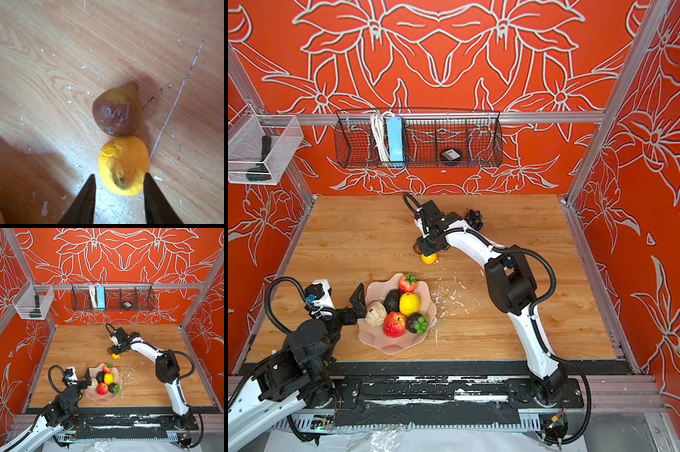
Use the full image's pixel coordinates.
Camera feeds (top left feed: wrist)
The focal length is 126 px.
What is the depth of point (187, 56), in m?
0.15
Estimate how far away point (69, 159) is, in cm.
17.0
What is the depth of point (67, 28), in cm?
17.3
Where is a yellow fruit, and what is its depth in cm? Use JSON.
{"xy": [123, 155], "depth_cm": 12.1}
